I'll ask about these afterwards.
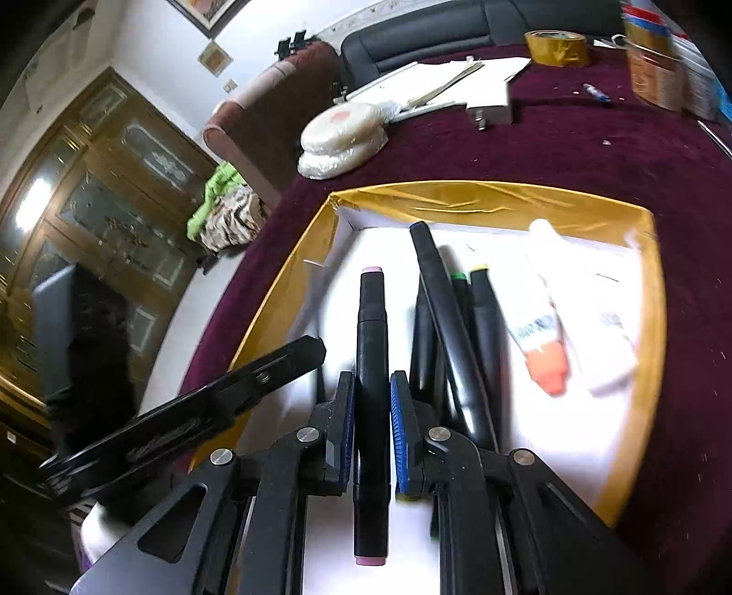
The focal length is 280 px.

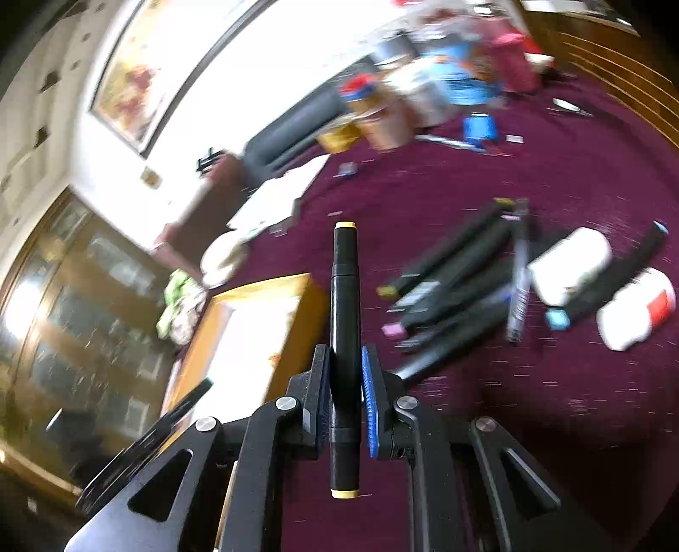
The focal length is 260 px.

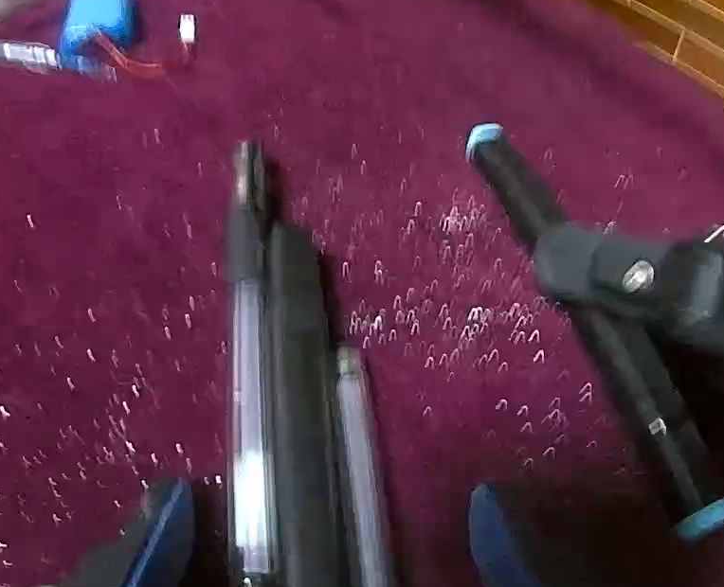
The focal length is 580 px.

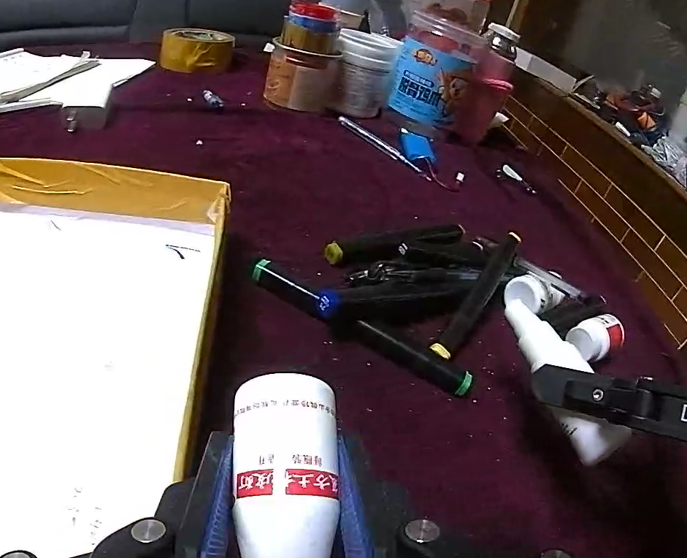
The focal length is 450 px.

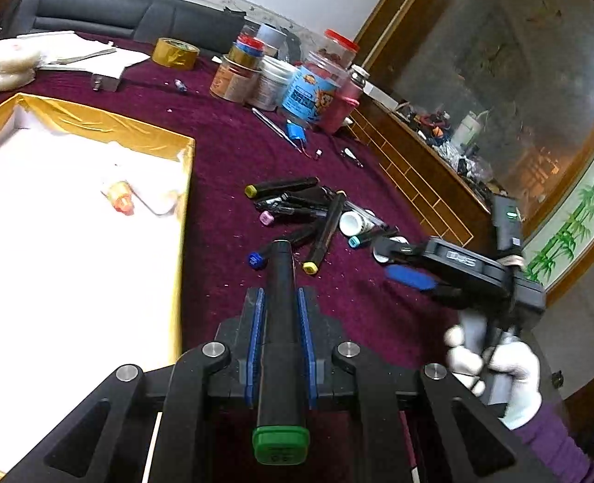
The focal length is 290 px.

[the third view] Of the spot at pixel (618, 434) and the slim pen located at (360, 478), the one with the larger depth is the spot at pixel (618, 434).
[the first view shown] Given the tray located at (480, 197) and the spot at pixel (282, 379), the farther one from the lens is the tray located at (480, 197).
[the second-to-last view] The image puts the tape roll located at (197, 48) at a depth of 54.0 centimeters.
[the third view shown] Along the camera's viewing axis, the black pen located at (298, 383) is 14.5 centimeters out.
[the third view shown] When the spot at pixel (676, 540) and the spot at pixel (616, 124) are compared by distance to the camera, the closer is the spot at pixel (676, 540).
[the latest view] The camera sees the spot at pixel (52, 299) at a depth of 13.2 centimeters.
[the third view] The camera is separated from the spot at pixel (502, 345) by 17.7 centimeters.
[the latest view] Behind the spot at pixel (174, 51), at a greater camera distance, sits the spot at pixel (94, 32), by 36.5 centimeters.
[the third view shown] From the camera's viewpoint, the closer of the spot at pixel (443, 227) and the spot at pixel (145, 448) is the spot at pixel (145, 448).
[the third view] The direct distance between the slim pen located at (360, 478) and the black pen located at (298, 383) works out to 2.8 centimeters.
